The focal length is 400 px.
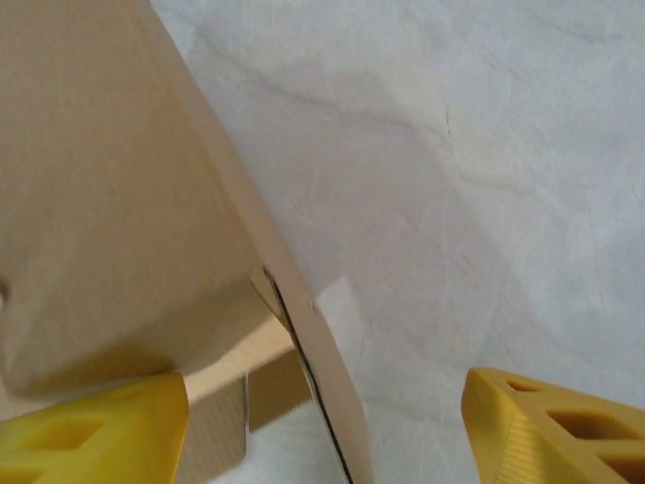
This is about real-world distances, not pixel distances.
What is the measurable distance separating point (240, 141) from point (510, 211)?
0.175 meters

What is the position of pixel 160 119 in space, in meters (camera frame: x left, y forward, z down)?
(0.032, 0.080, -0.025)

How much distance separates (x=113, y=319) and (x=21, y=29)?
0.070 metres

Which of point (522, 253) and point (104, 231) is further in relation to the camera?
point (522, 253)

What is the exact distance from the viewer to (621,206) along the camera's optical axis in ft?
0.774

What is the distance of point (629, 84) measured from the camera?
10.22 inches

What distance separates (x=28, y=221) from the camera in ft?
0.244

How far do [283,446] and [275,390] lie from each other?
0.028 metres

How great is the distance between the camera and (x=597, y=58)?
0.266 meters

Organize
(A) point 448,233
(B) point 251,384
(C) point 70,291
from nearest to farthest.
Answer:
1. (C) point 70,291
2. (B) point 251,384
3. (A) point 448,233

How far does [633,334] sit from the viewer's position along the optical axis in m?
0.215

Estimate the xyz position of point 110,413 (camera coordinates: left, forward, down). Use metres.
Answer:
(0.037, 0.071, 0.031)

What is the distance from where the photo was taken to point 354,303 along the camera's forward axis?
0.743 ft

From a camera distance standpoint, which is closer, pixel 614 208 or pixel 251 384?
pixel 251 384

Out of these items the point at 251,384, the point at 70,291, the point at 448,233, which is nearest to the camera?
the point at 70,291

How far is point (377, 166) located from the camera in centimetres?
25.0

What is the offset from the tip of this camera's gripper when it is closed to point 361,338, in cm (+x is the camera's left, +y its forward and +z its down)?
(-2.3, 12.8, 1.8)

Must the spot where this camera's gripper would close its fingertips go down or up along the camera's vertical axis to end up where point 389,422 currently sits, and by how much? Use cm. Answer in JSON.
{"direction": "down", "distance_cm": 6.0}

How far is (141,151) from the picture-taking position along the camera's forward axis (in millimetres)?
78

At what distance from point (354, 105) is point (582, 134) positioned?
0.147m

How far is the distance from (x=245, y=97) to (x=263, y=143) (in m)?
0.039

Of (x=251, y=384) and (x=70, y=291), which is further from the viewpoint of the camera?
(x=251, y=384)

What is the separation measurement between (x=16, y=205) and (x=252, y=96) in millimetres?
215

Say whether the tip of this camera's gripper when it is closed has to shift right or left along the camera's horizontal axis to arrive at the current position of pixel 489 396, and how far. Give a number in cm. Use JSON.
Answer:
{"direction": "right", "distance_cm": 3.3}

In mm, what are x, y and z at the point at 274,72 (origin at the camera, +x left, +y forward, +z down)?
(30, 274, -119)

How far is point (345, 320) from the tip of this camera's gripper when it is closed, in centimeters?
13.2

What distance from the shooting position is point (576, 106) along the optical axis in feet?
0.842
